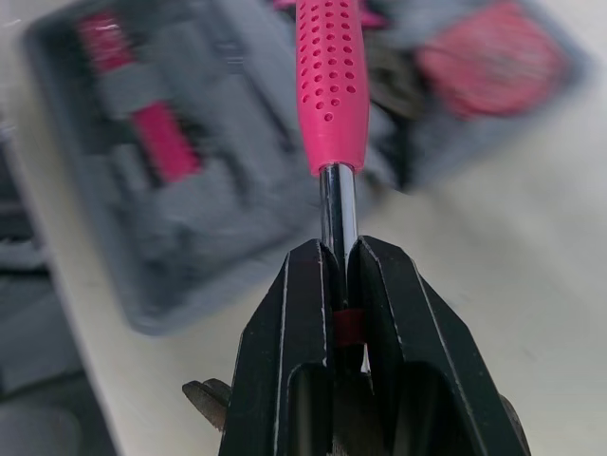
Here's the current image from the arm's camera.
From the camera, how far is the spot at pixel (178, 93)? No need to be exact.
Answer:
Depth: 19 centimetres.
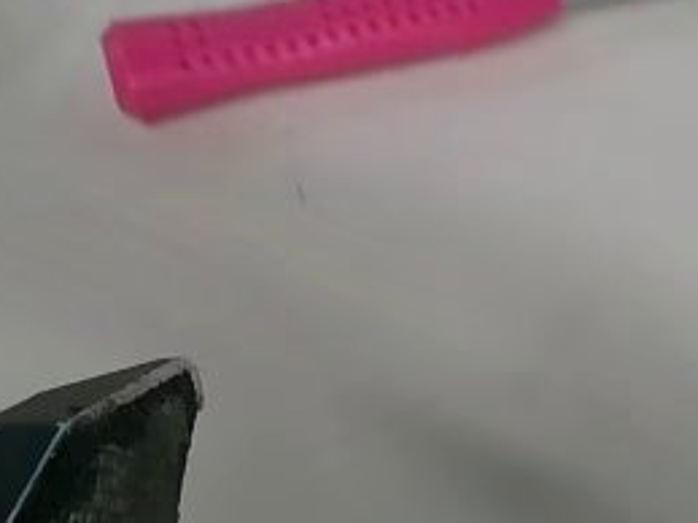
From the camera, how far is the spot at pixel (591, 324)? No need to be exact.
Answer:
Depth: 18 centimetres.
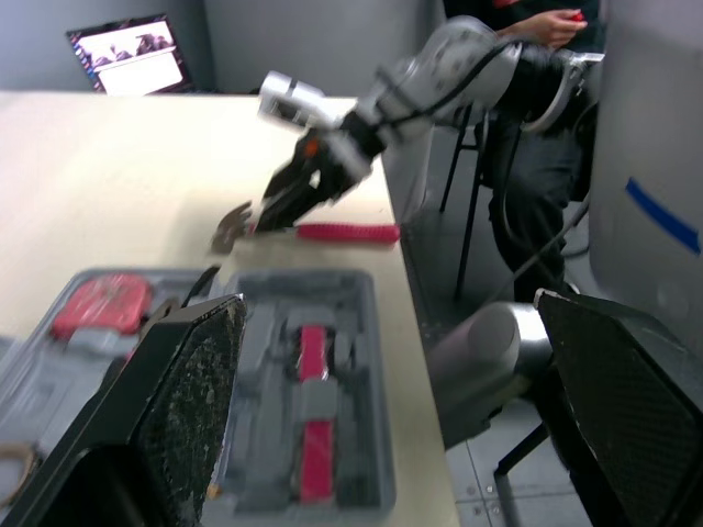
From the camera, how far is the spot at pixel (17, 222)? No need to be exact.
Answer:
Depth: 42 centimetres.
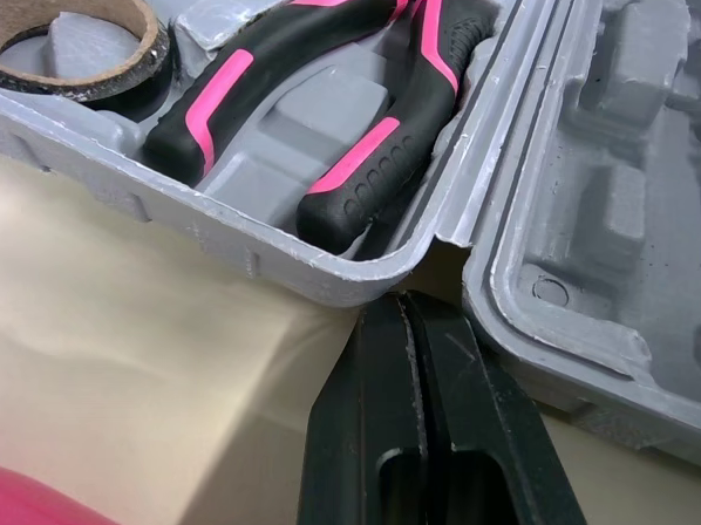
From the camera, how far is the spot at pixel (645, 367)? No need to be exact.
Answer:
Depth: 7 centimetres.
